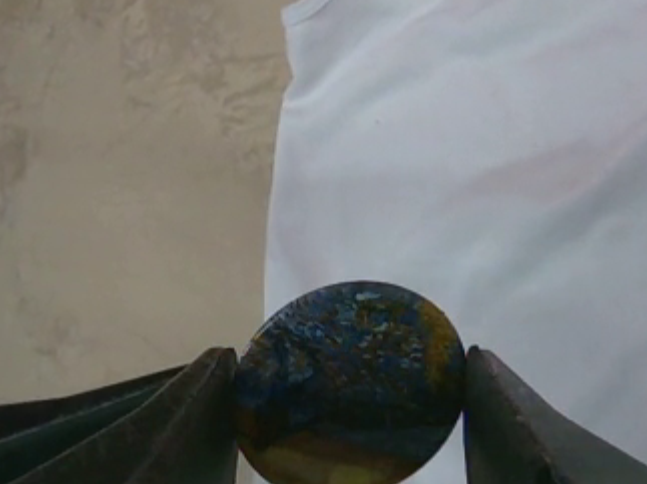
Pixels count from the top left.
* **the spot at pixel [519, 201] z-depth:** 0.301 m.
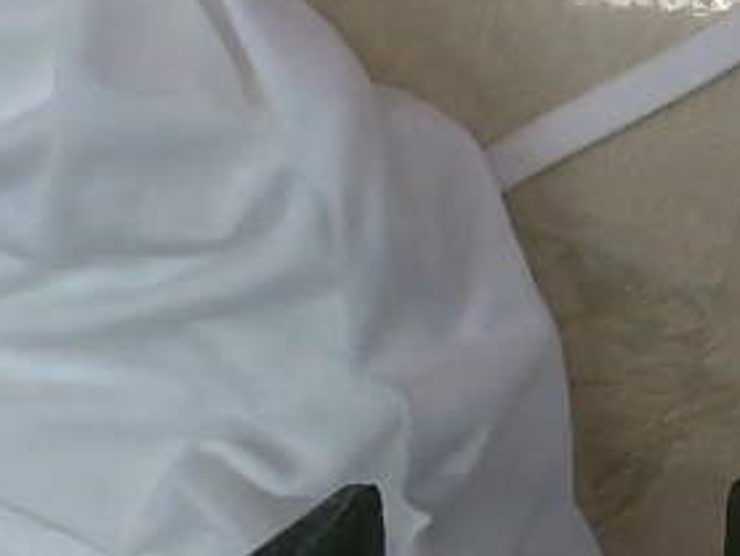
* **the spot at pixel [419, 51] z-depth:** 0.181 m.
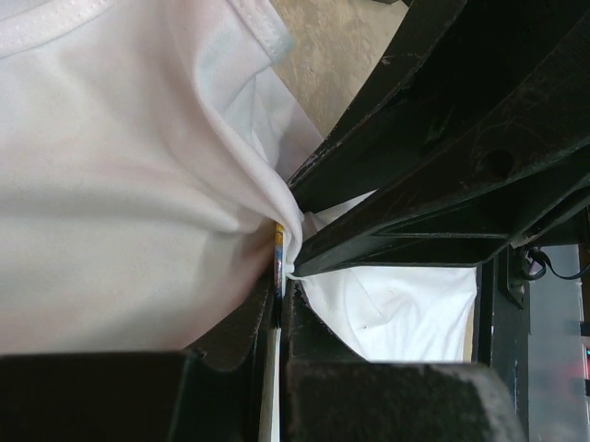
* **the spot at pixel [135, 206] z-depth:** 0.110 m.
